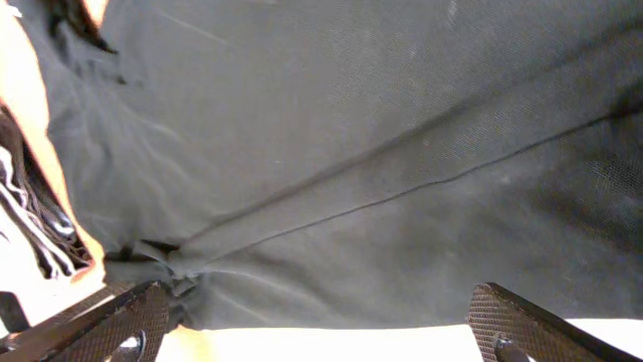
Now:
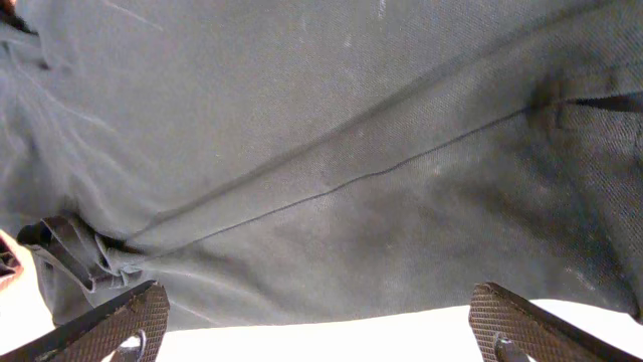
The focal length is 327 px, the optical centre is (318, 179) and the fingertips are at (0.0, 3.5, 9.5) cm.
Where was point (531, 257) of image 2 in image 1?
[614, 272]
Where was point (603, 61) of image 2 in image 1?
out of view
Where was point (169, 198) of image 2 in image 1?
[229, 201]
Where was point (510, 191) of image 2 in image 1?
[590, 202]
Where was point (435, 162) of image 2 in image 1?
[504, 171]
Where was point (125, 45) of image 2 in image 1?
[193, 60]
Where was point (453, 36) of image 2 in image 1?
[528, 43]
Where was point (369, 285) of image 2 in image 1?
[428, 293]
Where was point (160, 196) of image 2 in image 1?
[220, 199]
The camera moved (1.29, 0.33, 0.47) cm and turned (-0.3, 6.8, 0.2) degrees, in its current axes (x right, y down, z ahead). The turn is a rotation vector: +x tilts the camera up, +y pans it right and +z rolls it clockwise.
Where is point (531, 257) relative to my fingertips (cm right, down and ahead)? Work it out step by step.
Match in image 1: (614, 272)
Lens distortion: small
Corrected for the turn = (614, 272) rotated by (0.3, -6.8, -0.2) degrees = (550, 261)
Parallax in x = 550 - 531 = 19 px
Pixels from centre = 550 - 318 = 232 px
Depth = (focal length * move right - pixels from centre * move ahead) / parallax = (327 * 1.29 - 232 * 0.47) / 19 = (421.83 - 109.04) / 19 = 312.79 / 19 = 16.5 cm
Right of the camera ~ 10.9 cm
Down from the camera ~ 4.0 cm
From the fingertips = (right, down, depth) - fingertips = (10.9, 4.0, 16.5) - (0.0, 3.5, 9.5) = (10.9, 0.5, 7.0) cm
Would closing now pinch that exact spot? no
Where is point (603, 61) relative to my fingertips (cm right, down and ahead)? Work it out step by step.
Match in image 1: out of view, so can't triangulate
Depth by eye ~ 12.2 cm
Right of the camera ~ 10.8 cm
Down from the camera ~ -4.5 cm
From the fingertips = (right, down, depth) - fingertips = (10.8, -4.5, 12.2) - (0.0, 3.5, 9.5) = (10.8, -8.0, 2.7) cm
Would closing now pinch that exact spot? no
